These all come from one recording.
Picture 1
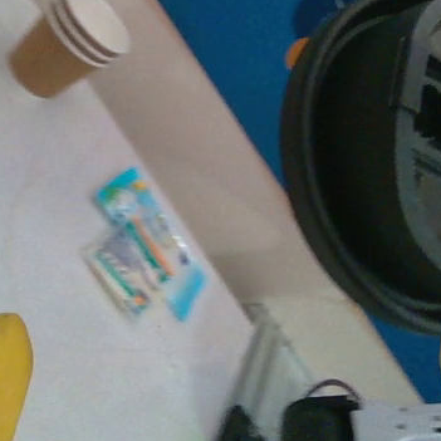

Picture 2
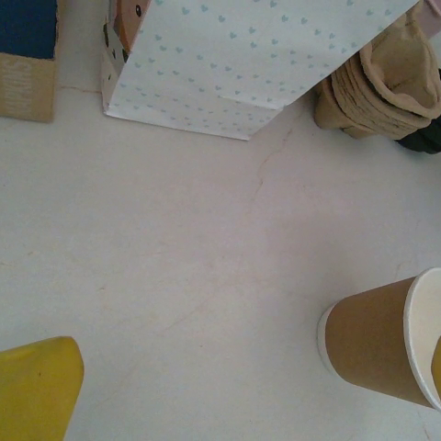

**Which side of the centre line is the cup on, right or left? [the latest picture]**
right

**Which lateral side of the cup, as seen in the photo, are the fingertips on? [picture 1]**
right

